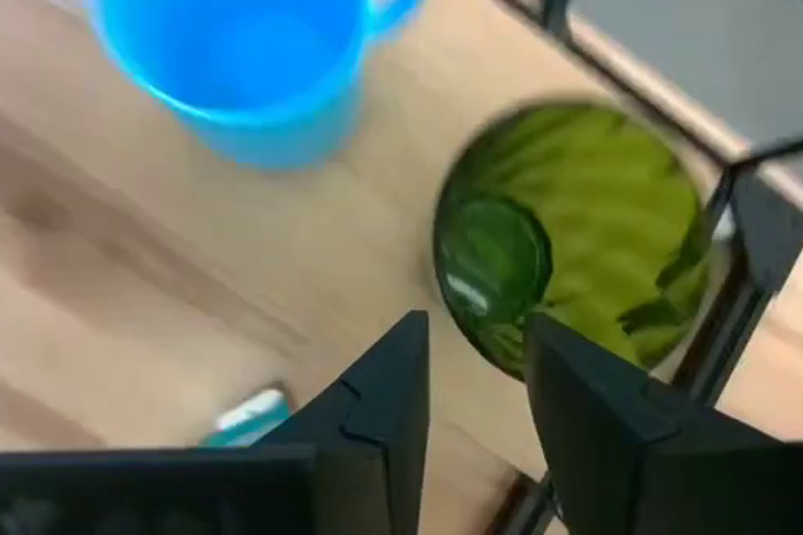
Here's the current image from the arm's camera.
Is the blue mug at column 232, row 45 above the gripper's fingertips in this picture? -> yes
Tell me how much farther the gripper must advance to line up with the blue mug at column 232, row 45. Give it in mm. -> 156
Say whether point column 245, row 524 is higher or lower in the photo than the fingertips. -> lower
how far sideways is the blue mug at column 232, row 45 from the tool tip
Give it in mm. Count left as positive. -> 104
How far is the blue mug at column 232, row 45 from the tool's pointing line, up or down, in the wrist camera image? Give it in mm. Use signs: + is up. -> 58
